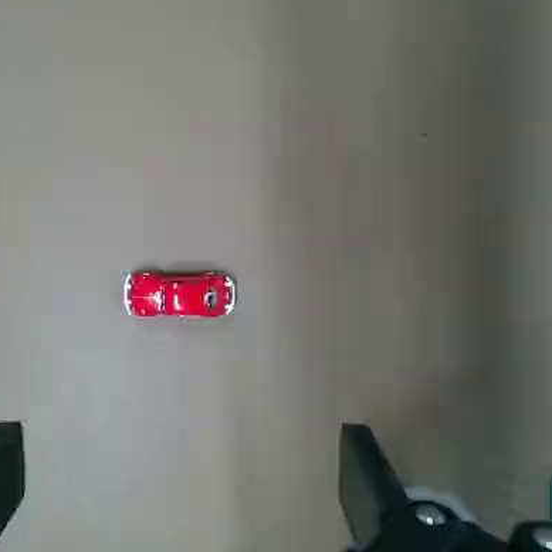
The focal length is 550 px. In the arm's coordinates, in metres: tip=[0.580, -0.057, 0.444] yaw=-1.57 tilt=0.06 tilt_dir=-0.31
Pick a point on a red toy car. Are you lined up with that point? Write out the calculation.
Red toy car: at (185, 295)
Going straight down, the gripper lands at: (206, 273)
Error right in the picture ~ -0.022 m
Error up in the picture ~ -0.021 m
Picture right, in the arm's axes = (cos(yaw), sin(yaw)) = (cos(-1.57), sin(-1.57)) = (0.001, -1.000)
Picture up, in the arm's axes = (-sin(yaw), cos(yaw)) = (1.000, 0.001)
Move = error right * picture right + error up * picture up = -0.022 * (0.001, -1.000) + (-0.021) * (1.000, 0.001) = (-0.021, 0.022) m
Target = tip + move = (0.580, -0.057) + (-0.021, 0.022) = (0.559, -0.035) m
Distance to move = sqrt((-0.021)**2 + 0.022**2) = 0.030 m
Lined up (within 0.02 m)? 0.030 >= 0.02, so no
